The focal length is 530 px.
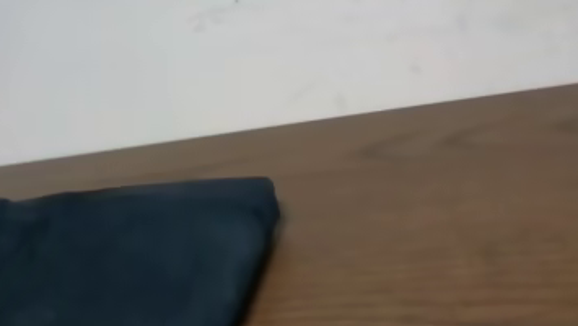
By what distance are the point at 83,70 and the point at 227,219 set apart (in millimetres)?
329

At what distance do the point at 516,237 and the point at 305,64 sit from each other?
314 millimetres

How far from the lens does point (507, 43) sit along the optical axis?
1.781 ft

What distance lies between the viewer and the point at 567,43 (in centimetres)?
53.3

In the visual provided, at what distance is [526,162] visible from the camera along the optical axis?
0.44m

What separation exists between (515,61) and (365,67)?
16.4cm

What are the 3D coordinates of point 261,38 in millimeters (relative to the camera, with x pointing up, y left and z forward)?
(131, 26, 582)

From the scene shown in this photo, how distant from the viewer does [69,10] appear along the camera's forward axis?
604mm

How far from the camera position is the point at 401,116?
0.58 meters

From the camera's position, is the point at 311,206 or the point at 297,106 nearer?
the point at 311,206

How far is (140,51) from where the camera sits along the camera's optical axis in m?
0.61

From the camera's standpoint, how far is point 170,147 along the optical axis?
654mm

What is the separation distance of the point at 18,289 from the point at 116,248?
0.07 m

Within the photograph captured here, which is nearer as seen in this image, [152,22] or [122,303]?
[122,303]

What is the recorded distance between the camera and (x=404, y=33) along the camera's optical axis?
0.56 meters

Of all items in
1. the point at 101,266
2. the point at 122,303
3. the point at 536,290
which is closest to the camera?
the point at 536,290

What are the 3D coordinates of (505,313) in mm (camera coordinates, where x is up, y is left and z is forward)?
(-92, -132, 301)
